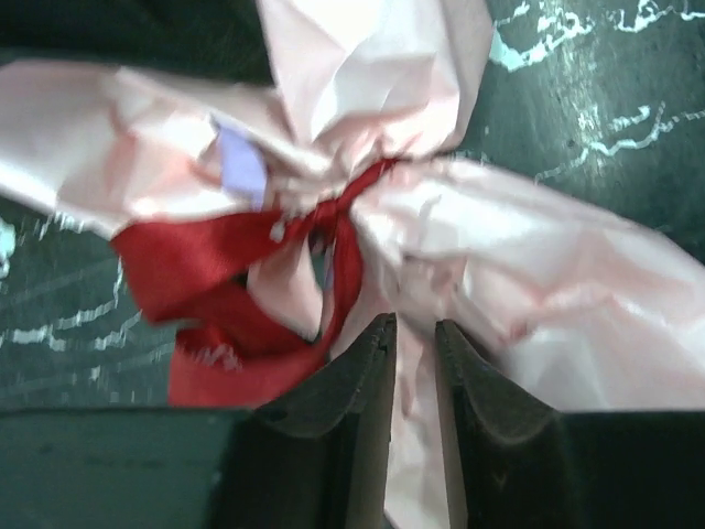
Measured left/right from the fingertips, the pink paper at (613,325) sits 0.054 metres right.
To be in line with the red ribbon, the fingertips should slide 0.053 metres left.
